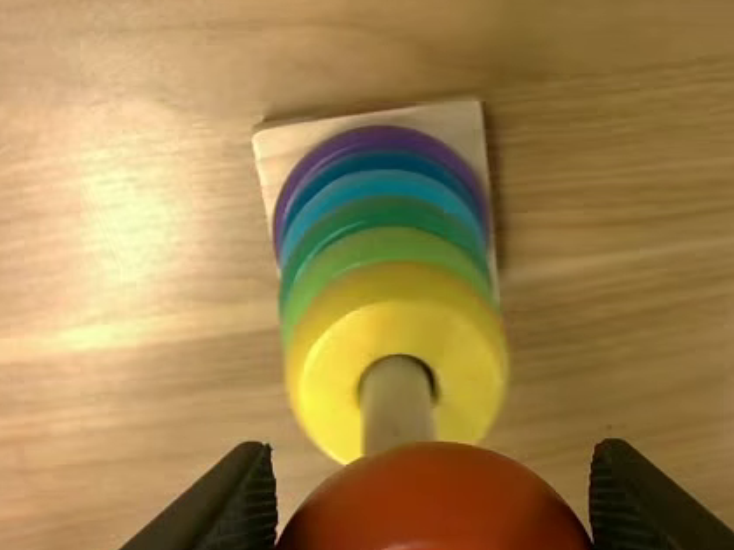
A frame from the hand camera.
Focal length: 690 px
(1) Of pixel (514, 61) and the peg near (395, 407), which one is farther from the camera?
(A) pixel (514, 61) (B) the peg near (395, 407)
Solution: A
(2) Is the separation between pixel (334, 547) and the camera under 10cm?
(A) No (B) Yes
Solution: B
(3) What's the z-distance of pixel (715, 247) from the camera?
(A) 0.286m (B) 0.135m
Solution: A
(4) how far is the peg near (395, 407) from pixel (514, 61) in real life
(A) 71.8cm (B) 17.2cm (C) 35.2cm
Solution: B
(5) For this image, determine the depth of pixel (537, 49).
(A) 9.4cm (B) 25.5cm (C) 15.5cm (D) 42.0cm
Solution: B
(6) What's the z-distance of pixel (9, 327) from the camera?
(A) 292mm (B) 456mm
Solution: A
